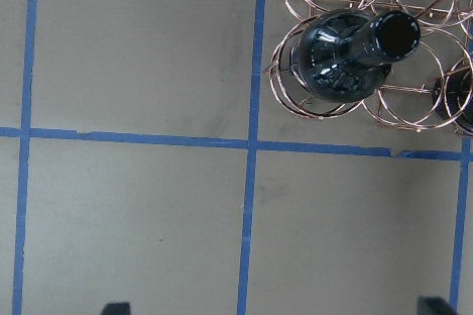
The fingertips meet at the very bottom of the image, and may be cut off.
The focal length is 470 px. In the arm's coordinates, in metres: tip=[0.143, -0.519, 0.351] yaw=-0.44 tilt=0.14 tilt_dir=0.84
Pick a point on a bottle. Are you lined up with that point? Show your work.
Bottle: at (345, 54)
Going straight down, the gripper lands at: (236, 197)
Gap right in the picture ≈ 0.070 m
Gap up in the picture ≈ 0.116 m
Picture right, in the arm's axes = (cos(yaw), sin(yaw)) = (cos(-0.44), sin(-0.44)) = (0.905, -0.426)
Picture up, in the arm's axes = (-sin(yaw), cos(yaw)) = (0.426, 0.905)
Move = gap right × picture right + gap up × picture up = 0.070 × (0.905, -0.426) + 0.116 × (0.426, 0.905) = (0.113, 0.075) m
Target = tip + move = (0.143, -0.519) + (0.113, 0.075) = (0.256, -0.444) m
Length of the move = √(0.113² + 0.075²) = 0.136 m
Lined up (within 0.02 m)? 0.136 ≥ 0.02, so no
